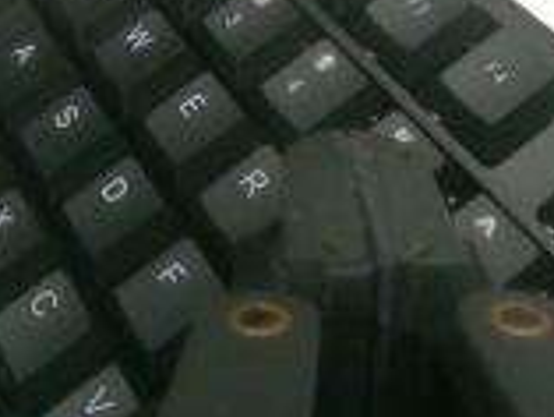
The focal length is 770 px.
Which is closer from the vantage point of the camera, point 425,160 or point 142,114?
point 425,160

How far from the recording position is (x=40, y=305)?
0.399 feet

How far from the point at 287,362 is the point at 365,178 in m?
0.033

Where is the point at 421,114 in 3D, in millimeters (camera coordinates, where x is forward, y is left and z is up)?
(121, -23, 15)

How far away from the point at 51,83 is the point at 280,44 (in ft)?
0.142

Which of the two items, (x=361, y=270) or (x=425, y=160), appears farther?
(x=425, y=160)

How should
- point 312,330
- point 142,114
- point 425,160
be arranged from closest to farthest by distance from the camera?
point 312,330, point 425,160, point 142,114

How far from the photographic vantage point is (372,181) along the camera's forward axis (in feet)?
0.292

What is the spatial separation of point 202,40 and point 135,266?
0.141ft

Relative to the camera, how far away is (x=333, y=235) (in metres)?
0.079

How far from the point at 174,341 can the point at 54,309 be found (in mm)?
21

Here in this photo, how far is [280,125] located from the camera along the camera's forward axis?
12.5 centimetres

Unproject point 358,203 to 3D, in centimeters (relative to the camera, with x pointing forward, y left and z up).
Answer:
(8.5, -0.9, 0.1)

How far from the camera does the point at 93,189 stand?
0.127 meters

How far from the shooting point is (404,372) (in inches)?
3.07

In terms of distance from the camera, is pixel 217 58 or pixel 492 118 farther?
pixel 217 58

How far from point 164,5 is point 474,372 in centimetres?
10.4

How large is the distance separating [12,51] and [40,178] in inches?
1.12

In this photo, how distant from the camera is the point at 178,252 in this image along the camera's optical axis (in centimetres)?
11.9

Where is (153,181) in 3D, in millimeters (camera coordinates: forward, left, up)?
(127, 20, 5)

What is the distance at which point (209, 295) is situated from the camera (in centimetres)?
11.4

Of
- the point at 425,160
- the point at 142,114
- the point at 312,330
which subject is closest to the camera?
the point at 312,330

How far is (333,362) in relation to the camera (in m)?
0.077
